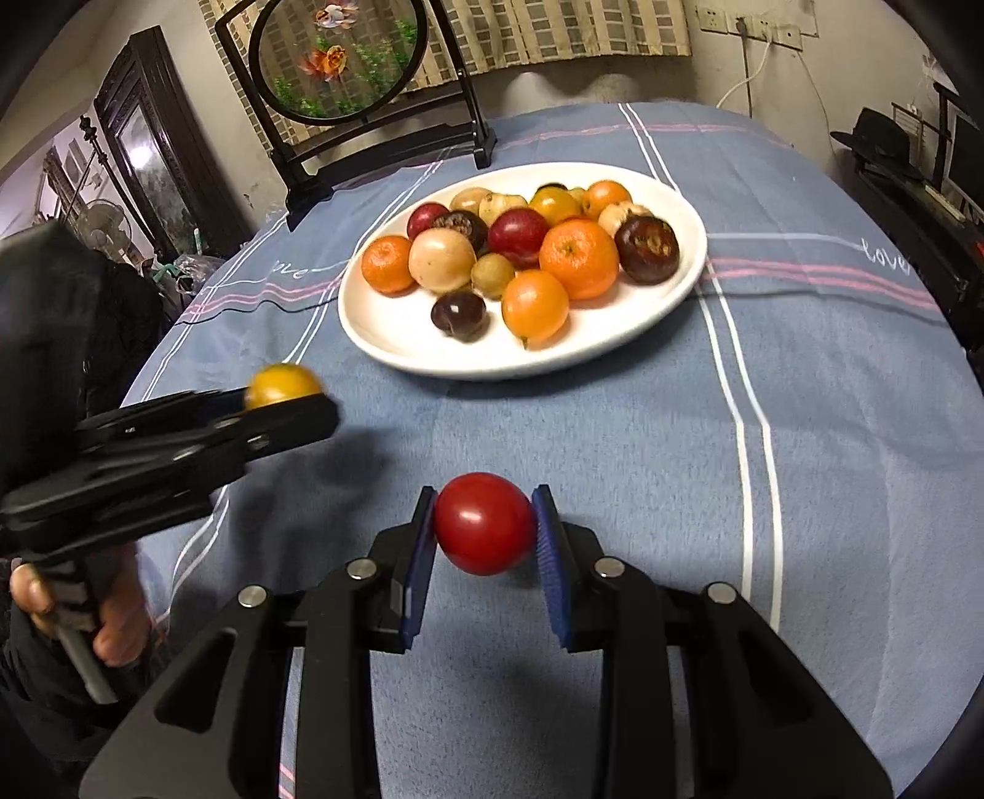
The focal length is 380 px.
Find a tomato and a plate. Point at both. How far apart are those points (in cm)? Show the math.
Tomato: at (483, 517), depth ≈ 10.1 cm
Plate: at (394, 331), depth ≈ 24.0 cm
Gap across the image ≈ 9.8 cm
Depth gap = 24.0 - 10.1 = 13.9 cm
Distance = sqrt(gap across the image^2 + depth gap^2) = sqrt(9.8^2 + 13.9^2) = 17.0 cm
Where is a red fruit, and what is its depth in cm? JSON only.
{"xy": [517, 234], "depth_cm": 22.4}
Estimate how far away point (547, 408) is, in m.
0.180
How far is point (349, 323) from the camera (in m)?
0.219
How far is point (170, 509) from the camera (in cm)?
7.2
